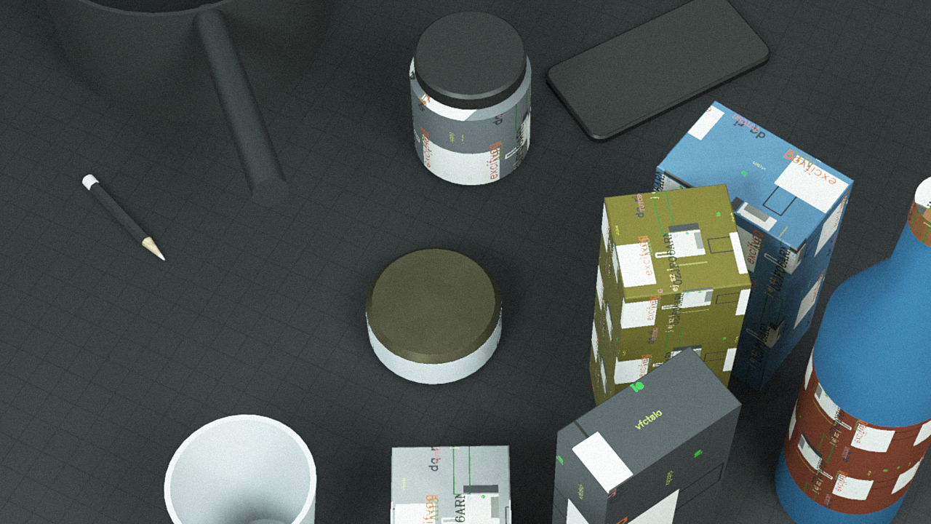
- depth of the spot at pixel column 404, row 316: 105.9cm
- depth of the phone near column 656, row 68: 119.4cm
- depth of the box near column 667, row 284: 88.4cm
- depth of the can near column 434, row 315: 105.9cm
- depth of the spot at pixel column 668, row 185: 96.5cm
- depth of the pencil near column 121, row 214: 113.6cm
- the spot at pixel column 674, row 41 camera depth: 120.7cm
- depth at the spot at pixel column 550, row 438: 105.1cm
